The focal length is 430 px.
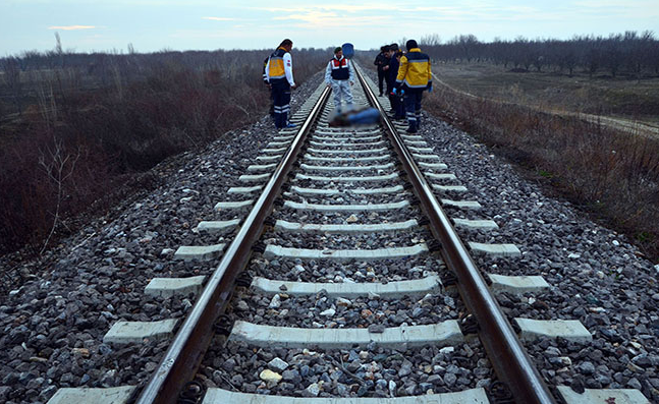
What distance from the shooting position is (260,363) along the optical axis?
2.53 metres

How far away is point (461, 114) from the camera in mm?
12234

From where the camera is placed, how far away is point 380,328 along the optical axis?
276cm

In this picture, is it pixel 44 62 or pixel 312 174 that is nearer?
pixel 312 174

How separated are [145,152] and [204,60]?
25.0 metres

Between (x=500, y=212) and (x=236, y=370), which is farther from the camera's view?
(x=500, y=212)

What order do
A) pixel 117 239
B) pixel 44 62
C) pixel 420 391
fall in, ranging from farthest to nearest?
pixel 44 62 > pixel 117 239 > pixel 420 391

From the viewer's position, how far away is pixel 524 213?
490 centimetres

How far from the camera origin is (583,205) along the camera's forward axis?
5.33 meters

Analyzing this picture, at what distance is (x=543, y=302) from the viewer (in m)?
3.13

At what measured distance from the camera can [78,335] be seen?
9.35ft

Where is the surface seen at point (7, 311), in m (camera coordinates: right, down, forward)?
(-2.42, 0.83, 3.21)

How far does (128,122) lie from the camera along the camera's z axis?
35.7ft

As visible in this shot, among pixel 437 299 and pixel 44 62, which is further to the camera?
pixel 44 62

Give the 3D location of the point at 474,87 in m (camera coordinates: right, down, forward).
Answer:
(11.27, -8.97, 33.34)

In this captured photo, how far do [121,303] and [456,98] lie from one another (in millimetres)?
17379

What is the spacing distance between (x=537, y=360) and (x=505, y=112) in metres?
11.7

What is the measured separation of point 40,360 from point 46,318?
474 millimetres

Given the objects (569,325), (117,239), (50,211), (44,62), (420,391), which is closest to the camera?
(420,391)

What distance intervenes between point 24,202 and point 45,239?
2.77 feet

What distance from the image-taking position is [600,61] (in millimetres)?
45645

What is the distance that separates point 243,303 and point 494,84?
3814 cm

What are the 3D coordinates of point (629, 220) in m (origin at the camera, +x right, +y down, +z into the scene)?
(3.30, 0.20, 4.69)
